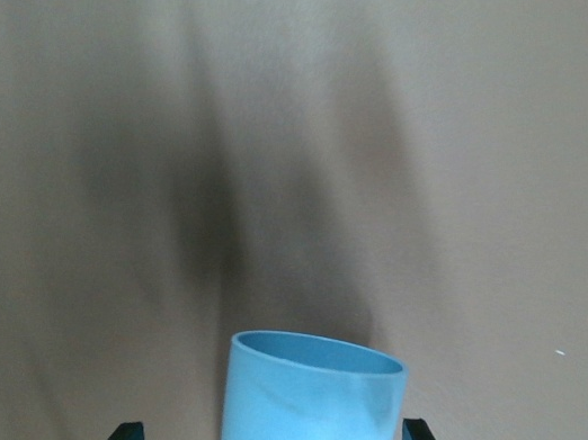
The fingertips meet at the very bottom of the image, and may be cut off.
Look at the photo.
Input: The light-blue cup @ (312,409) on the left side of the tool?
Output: No.
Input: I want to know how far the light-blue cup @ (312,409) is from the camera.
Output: About 15.3 centimeters.
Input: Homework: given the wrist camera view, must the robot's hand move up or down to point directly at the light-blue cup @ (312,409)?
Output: Up.
